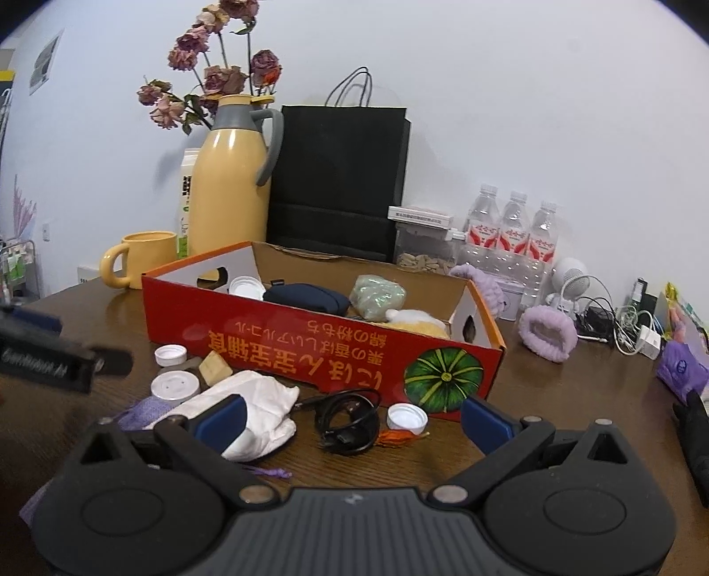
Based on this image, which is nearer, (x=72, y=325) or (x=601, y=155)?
(x=72, y=325)

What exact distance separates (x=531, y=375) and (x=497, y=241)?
31.2 cm

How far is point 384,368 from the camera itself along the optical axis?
0.240 m

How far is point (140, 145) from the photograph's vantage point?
2.414 feet

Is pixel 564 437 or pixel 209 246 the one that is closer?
pixel 564 437

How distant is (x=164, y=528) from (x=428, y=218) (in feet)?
1.634

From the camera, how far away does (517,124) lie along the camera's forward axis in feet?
1.687

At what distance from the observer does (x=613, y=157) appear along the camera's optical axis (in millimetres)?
469

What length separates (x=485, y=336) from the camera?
0.266 meters

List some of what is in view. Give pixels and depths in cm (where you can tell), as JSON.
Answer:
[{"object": "black glove", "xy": [696, 426]}, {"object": "purple cloth", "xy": [146, 410], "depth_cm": 19.0}, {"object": "white cloth", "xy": [257, 412], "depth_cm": 20.0}]

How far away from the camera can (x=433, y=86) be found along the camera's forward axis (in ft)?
1.741

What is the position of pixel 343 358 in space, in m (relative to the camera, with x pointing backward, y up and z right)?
(-0.245, -0.029, -0.009)

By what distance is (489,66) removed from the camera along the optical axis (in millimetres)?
481

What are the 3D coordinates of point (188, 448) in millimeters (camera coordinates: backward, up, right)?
(-69, -31, -41)

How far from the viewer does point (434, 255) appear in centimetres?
52.9

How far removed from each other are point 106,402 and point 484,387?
0.953 feet

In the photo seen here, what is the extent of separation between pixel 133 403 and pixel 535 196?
706mm

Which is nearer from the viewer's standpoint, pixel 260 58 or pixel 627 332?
pixel 260 58
